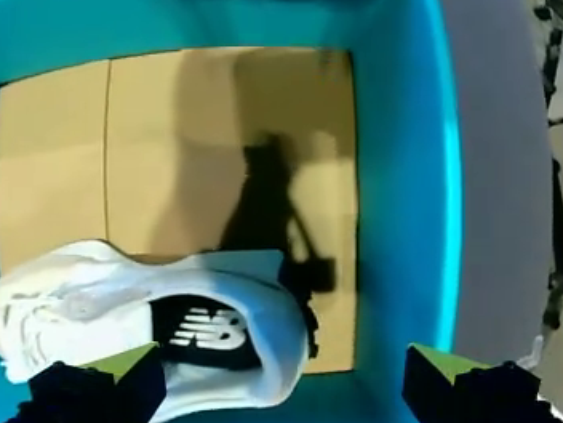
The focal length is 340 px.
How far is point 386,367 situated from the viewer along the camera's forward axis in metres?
0.203

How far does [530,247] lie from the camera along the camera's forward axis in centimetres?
29.1

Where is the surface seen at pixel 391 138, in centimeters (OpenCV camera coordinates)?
(6.7, -4.5, 19.8)

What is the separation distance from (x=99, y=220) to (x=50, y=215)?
5.6cm

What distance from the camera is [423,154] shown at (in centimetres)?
15.6

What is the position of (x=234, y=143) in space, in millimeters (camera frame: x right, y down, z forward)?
(-37, -54, 263)

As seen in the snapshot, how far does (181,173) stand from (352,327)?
7.54 inches

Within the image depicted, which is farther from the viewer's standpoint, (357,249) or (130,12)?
(357,249)

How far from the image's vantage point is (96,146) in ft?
0.843

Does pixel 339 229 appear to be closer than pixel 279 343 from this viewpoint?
No

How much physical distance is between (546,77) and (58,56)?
66.24 inches

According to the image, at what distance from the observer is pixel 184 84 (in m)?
0.259

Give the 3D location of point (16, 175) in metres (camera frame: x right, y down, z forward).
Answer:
(-0.256, -0.037, 0.253)

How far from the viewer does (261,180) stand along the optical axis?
26.6cm

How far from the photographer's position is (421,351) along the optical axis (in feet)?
0.308

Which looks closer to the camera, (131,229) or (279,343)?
(279,343)

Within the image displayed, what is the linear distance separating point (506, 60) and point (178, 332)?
1.334 feet

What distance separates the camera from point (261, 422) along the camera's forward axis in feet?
0.666

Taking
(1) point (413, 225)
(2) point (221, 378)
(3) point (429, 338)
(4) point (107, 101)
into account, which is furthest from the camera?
(4) point (107, 101)

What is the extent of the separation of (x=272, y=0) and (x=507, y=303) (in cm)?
35.5

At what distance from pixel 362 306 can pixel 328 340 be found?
0.042 metres

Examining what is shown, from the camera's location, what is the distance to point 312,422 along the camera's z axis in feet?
0.661

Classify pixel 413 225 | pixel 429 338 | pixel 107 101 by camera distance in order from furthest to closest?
pixel 107 101
pixel 413 225
pixel 429 338
